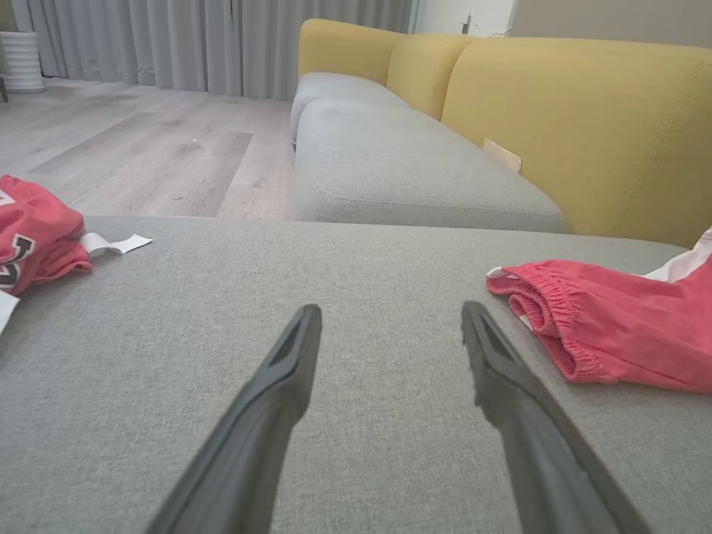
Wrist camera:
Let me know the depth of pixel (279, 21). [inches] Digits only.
128.2
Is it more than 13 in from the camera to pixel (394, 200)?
Yes.
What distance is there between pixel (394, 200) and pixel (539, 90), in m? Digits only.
0.610
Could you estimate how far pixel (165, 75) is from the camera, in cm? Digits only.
335.6
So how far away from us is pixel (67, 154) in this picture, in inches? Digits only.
65.1
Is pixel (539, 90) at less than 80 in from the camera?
Yes.
